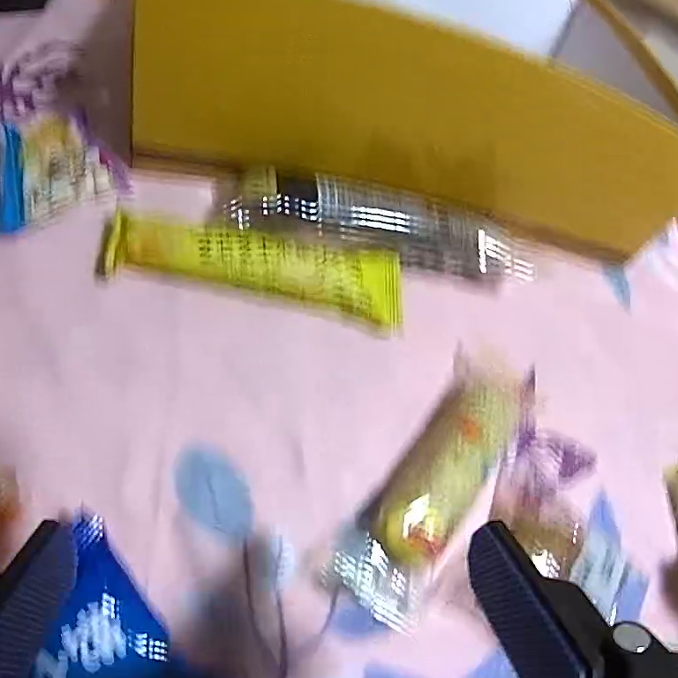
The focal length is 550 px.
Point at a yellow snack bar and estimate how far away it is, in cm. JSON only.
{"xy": [360, 282], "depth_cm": 24.5}
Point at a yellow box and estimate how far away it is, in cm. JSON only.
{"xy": [312, 32], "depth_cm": 19.1}
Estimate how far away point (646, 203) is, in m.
0.253
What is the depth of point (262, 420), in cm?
22.6
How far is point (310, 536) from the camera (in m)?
0.208
